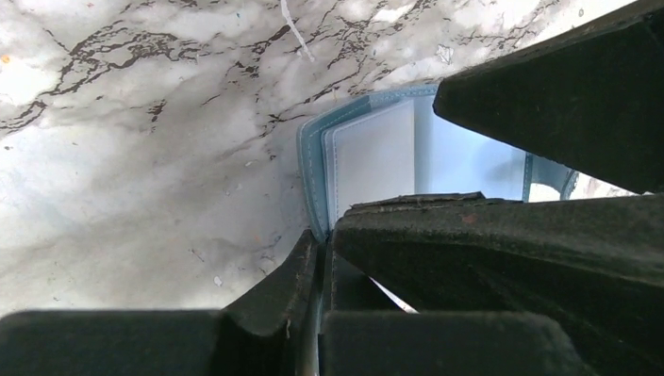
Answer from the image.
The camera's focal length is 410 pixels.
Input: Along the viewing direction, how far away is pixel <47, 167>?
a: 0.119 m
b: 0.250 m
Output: a
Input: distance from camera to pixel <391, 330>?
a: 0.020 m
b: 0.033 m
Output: b
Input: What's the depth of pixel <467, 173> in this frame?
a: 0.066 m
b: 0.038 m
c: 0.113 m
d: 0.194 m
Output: d
